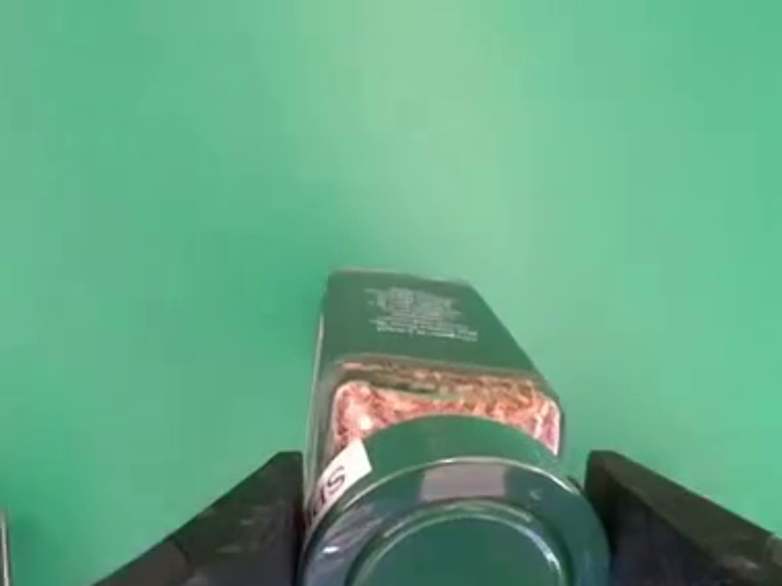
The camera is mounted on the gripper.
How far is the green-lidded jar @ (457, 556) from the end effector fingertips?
Looks like 2.4cm.
